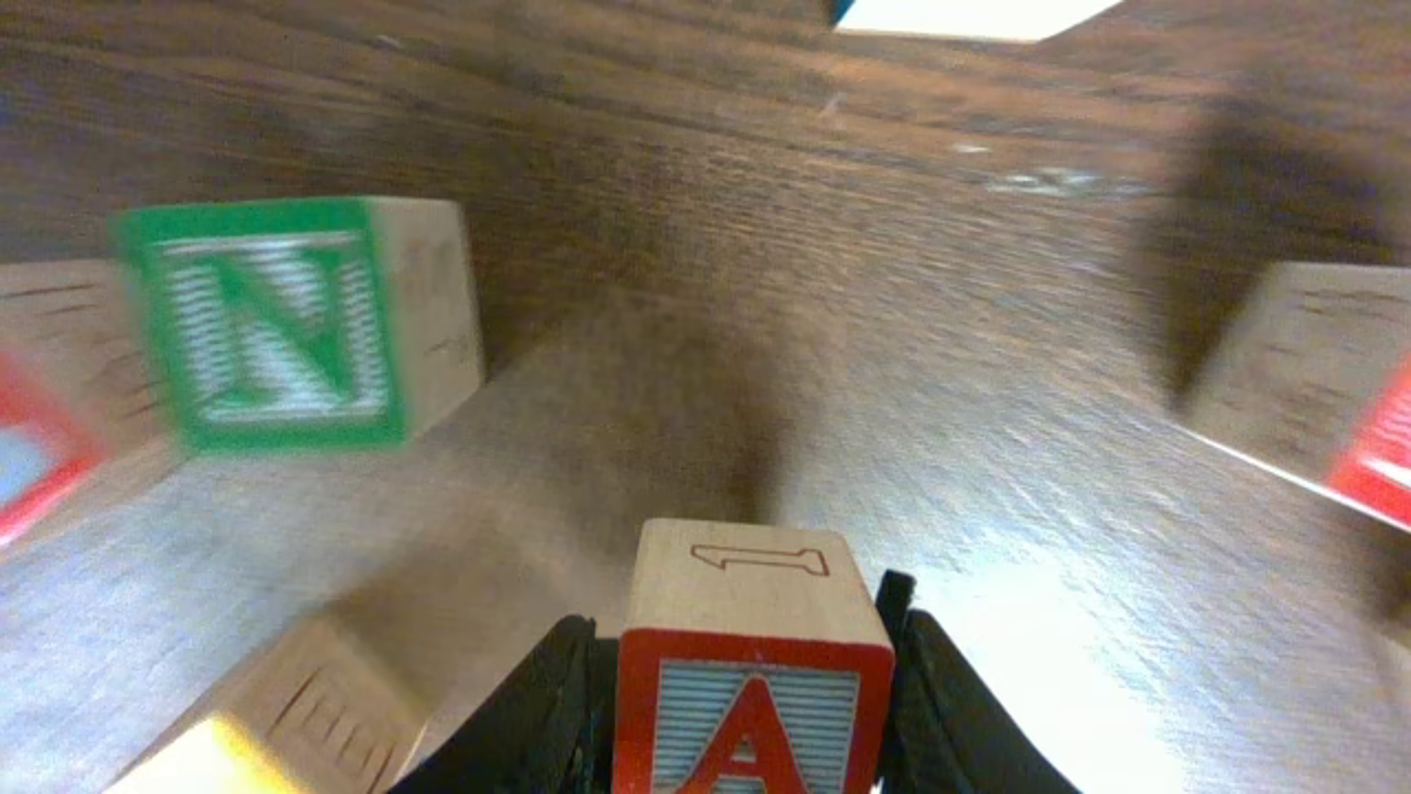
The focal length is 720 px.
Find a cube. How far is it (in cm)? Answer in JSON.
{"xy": [757, 649], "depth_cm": 7.3}
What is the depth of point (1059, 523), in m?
0.122
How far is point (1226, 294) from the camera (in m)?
0.113
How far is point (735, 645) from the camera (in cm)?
7.3
